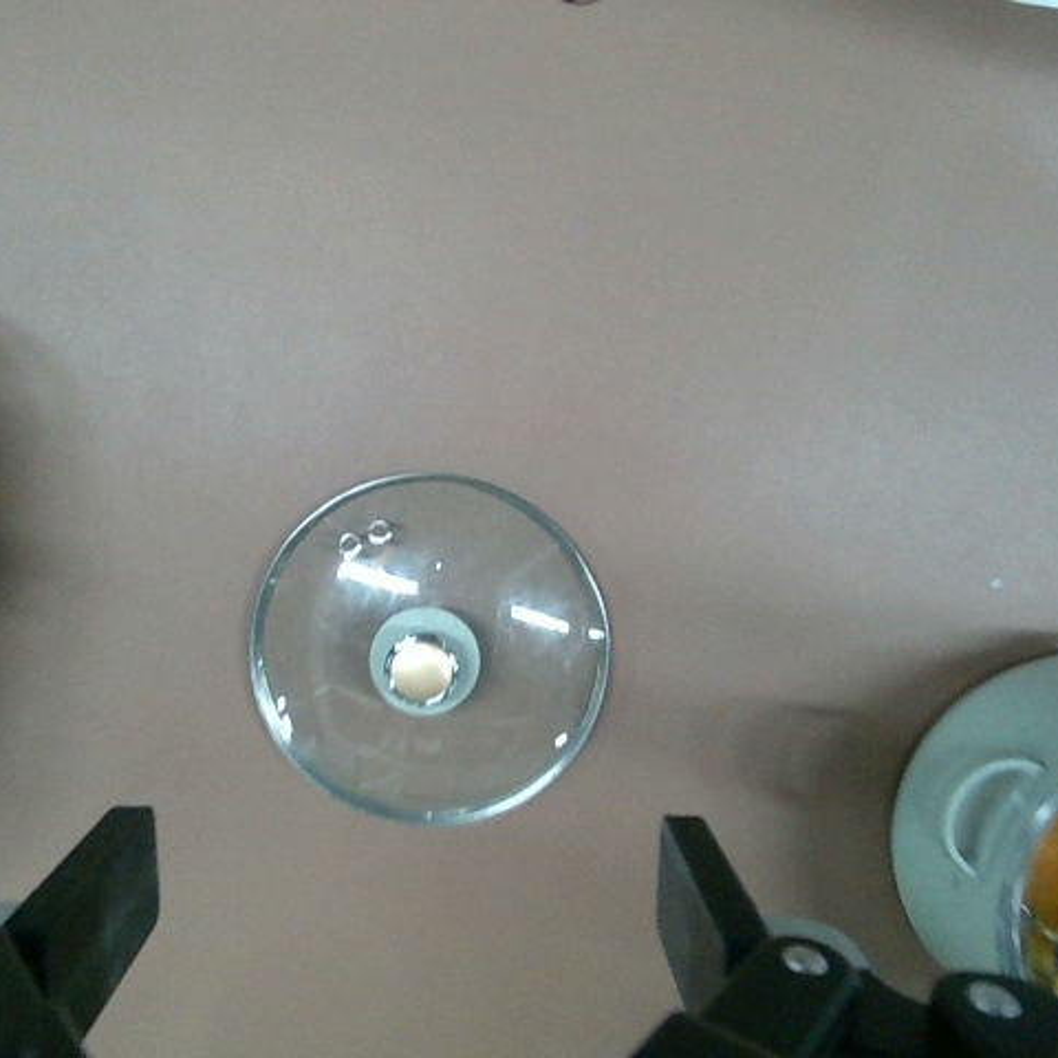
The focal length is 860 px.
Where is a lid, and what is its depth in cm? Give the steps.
Location: (501, 706)
Edges: (250, 650), (609, 650)
Span in the image = 609 − 250 = 359 px
Real span ≈ 24.2 cm
Distance from the camera = focal length × real span / span in the image = 860 × 24.2 / 359 = 58.0 cm
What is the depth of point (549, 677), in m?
0.578
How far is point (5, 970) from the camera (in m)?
0.100
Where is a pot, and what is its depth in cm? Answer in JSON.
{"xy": [986, 805], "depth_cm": 47.2}
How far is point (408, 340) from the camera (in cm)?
55.9
